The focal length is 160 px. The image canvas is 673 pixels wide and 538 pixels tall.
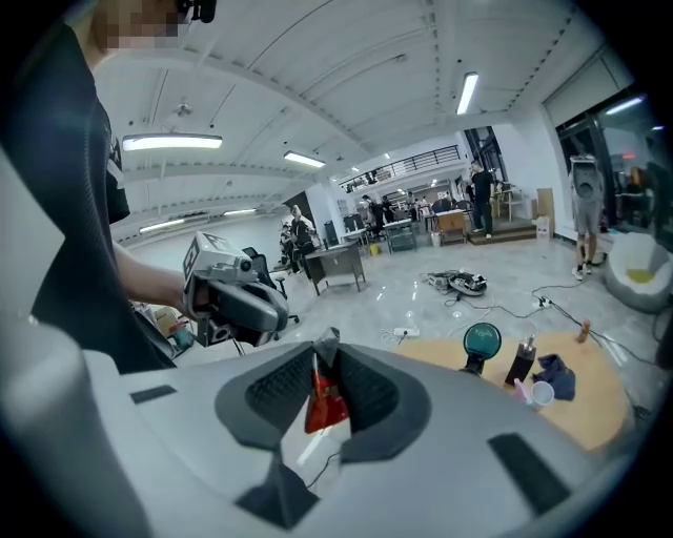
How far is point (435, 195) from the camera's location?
13.384ft

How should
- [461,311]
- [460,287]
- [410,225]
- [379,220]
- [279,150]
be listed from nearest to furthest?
[461,311] < [460,287] < [279,150] < [410,225] < [379,220]

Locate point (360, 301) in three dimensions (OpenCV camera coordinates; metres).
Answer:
(0.425, 0.460, 2.188)

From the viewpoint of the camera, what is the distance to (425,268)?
2554 mm

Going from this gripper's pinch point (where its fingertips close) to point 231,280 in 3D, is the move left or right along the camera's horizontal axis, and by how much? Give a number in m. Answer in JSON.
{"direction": "left", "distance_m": 0.122}

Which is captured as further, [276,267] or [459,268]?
[276,267]

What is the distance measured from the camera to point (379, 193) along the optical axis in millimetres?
4471

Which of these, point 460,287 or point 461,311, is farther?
point 460,287

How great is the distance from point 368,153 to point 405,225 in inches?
81.29

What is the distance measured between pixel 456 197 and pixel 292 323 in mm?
5628

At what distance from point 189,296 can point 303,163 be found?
167.10 inches

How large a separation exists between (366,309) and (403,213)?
3.562 meters

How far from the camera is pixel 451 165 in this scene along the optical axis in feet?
11.636

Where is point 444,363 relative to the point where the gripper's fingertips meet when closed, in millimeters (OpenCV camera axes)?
(445, 310, 370)

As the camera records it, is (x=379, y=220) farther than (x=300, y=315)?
Yes

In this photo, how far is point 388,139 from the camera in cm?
299.3

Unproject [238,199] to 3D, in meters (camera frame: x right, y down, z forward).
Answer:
(-2.690, -2.041, 4.067)

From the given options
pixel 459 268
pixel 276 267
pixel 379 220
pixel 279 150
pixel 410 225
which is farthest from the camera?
pixel 276 267

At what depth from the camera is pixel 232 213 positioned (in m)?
4.412

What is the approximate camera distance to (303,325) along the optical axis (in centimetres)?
197.1

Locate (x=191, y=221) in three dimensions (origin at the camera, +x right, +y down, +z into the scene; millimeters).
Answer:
(-4115, -1415, 3748)

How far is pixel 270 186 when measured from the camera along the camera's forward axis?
4.169 m

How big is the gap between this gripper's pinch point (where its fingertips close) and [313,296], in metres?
2.745

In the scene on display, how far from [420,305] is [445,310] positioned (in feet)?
0.963

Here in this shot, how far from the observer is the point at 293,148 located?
8.797 ft

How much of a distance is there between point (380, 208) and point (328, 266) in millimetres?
2771

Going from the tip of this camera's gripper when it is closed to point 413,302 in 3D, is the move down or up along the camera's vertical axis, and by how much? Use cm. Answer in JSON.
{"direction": "down", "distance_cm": 34.8}
